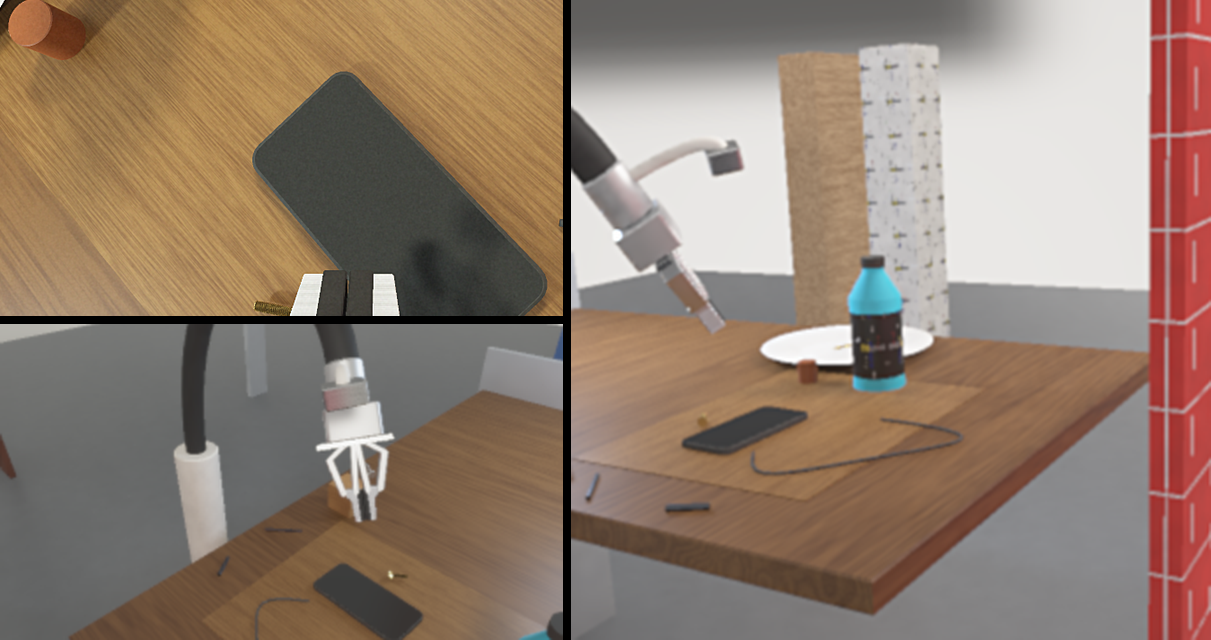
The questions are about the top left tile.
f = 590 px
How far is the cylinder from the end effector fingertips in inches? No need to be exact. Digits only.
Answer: 9
